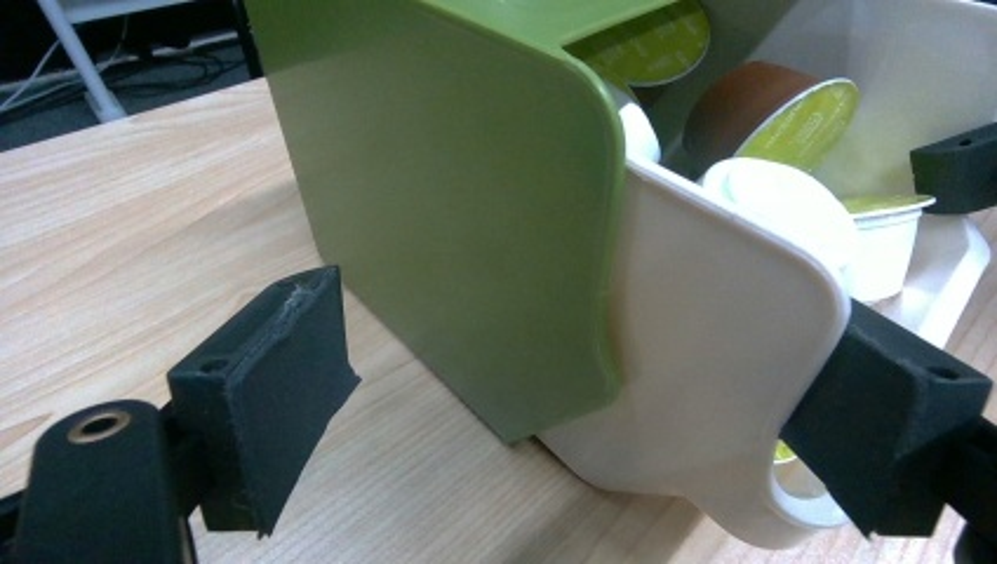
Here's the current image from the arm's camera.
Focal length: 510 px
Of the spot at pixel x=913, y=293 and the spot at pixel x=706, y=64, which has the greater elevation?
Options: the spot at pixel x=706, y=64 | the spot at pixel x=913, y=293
the spot at pixel x=706, y=64
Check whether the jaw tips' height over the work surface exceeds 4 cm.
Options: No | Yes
Yes
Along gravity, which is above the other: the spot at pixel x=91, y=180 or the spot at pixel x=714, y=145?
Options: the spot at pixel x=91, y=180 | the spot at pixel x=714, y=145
the spot at pixel x=714, y=145
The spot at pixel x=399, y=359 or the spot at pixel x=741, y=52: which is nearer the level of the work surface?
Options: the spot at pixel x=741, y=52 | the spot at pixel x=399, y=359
the spot at pixel x=399, y=359
